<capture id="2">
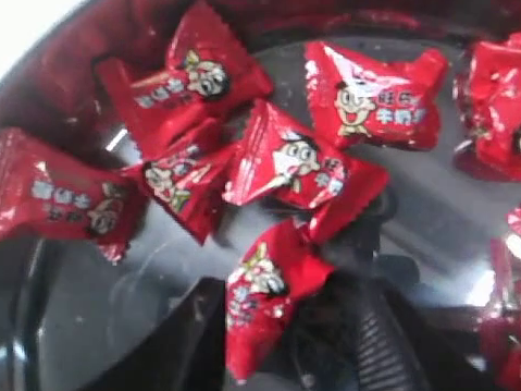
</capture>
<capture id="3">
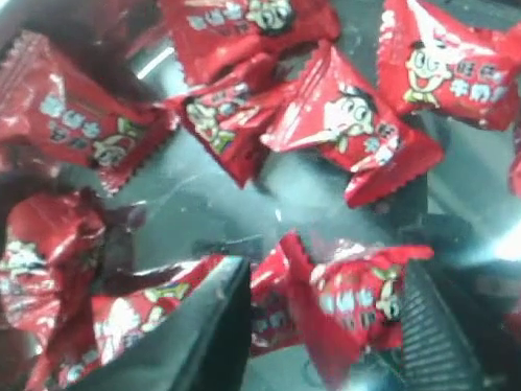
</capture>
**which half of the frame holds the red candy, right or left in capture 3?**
right

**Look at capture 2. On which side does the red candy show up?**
left

